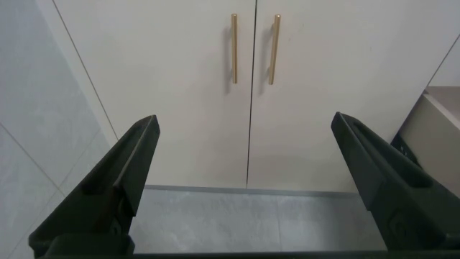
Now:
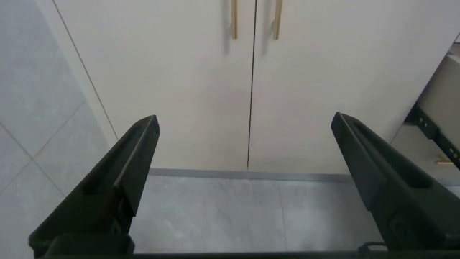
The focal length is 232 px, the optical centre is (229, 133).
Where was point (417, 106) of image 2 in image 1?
[399, 134]
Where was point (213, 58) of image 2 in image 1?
[216, 96]
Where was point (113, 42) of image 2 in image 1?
[126, 82]
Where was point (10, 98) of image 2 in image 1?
[39, 138]
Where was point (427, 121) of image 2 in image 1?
[406, 151]
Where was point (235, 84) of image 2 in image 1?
[235, 116]
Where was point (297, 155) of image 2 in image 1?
[292, 175]
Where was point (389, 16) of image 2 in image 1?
[370, 64]
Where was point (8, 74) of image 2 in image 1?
[38, 117]
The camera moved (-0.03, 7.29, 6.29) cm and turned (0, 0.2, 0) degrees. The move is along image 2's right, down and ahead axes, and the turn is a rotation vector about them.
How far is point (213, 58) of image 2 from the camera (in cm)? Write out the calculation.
Match in image 1: (216, 96)
Lens distortion: small
With the camera's turn undone = (216, 96) rotated by (0, -0.2, 0) degrees = (215, 96)
Disparity in y = 96 − 58 = 38 px
Pixels from centre = 96 − 133 = -37 px
Depth = (focal length × move down − pixels from centre × move ahead) ÷ disparity = (232 × 7.29 − (-37) × 6.29) ÷ 38 = (1691.28 − (-232.73)) ÷ 38 = 1924.01 ÷ 38 = 50.6 cm
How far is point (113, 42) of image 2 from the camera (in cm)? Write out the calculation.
Match in image 1: (126, 82)
Lens distortion: small
With the camera's turn undone = (126, 82) rotated by (0, -0.2, 0) degrees = (125, 82)
Disparity in y = 82 − 42 = 40 px
Pixels from centre = 82 − 133 = -51 px
Depth = (focal length × move down − pixels from centre × move ahead) ÷ disparity = (232 × 7.29 − (-51) × 6.29) ÷ 40 = (1691.28 − (-320.79)) ÷ 40 = 2012.07 ÷ 40 = 50.3 cm
